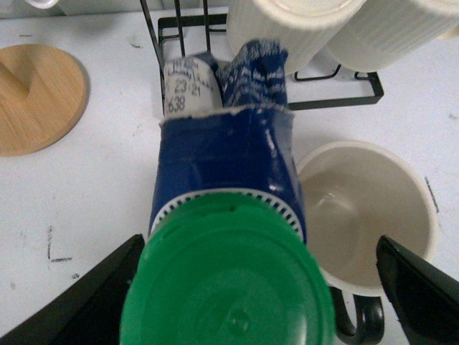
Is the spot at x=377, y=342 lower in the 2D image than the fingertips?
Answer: Yes
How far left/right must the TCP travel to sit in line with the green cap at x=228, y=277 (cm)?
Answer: Left by 0.9 cm
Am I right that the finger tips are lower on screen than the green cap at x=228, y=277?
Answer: No
